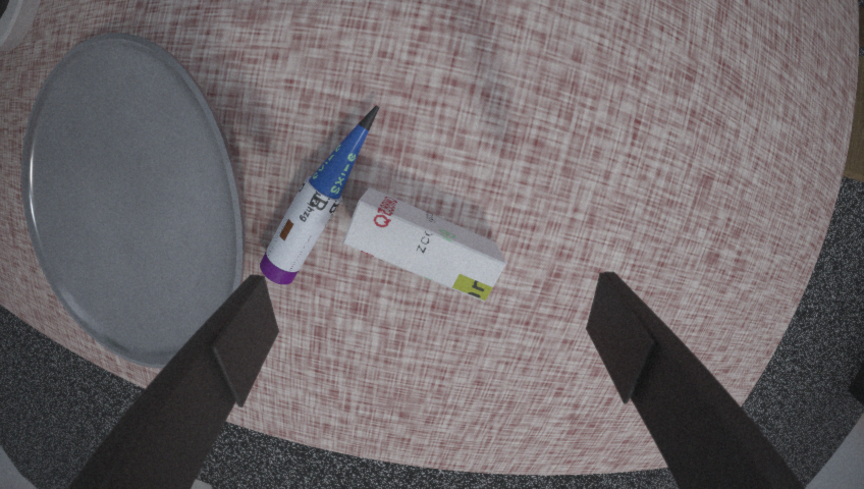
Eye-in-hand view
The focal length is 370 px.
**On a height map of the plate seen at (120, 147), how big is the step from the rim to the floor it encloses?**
~1.6 cm

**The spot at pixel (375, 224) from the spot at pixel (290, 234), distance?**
~4.1 cm

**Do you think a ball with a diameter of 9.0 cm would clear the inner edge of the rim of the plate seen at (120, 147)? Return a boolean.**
true

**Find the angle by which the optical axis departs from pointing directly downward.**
~19 deg

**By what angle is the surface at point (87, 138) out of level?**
~0 deg

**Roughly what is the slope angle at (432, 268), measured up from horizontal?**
~0 deg

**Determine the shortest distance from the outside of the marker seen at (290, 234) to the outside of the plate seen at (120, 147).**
~0.8 cm

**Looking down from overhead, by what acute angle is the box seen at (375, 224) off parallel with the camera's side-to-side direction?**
~24 deg

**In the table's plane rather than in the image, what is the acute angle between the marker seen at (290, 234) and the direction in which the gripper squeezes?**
~54 deg

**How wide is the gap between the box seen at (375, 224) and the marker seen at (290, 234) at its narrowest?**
~0.9 cm

